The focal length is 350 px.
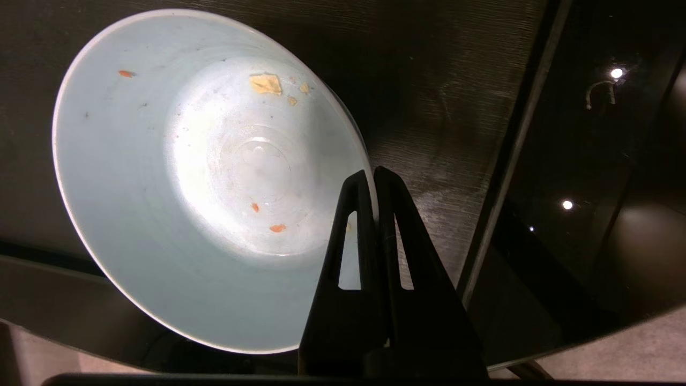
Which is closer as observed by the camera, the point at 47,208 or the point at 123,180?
the point at 123,180

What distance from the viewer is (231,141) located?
17.0 cm

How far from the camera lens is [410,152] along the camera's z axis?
0.617 ft

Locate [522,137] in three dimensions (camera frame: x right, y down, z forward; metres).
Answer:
(0.092, -0.030, 0.177)

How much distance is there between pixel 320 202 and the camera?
0.172 meters

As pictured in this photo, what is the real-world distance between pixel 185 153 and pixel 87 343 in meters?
0.206

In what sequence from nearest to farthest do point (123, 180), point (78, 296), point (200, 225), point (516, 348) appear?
1. point (123, 180)
2. point (200, 225)
3. point (516, 348)
4. point (78, 296)

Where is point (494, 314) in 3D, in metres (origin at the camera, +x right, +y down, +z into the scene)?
(0.094, 0.075, 0.215)

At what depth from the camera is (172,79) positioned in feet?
0.482

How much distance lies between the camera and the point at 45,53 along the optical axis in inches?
8.04

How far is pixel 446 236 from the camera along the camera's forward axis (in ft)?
0.646

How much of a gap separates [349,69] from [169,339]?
0.740 feet

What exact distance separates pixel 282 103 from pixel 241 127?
25mm

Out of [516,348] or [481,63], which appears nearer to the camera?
[481,63]

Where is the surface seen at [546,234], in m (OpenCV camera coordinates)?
(0.116, 0.022, 0.196)

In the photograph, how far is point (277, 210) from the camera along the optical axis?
0.178 meters

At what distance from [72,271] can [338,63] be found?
233 millimetres

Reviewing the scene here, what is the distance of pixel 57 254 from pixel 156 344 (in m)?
0.096

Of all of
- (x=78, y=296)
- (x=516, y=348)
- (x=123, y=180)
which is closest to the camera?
(x=123, y=180)

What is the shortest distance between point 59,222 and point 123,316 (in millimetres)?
80

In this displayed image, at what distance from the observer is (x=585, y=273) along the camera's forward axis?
0.199m

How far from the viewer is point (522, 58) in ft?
0.549

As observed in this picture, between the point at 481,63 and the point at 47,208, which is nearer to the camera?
the point at 481,63
